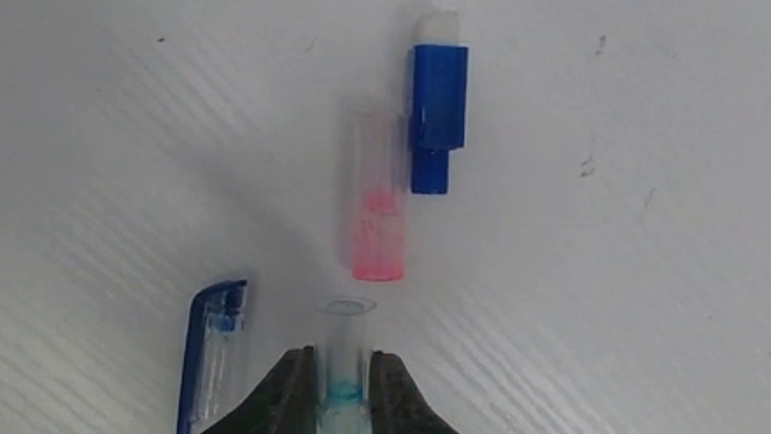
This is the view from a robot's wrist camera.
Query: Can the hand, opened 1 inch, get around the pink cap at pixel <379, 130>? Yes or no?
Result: yes
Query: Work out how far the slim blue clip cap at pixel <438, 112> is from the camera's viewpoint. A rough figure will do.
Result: Looks like 6 inches.
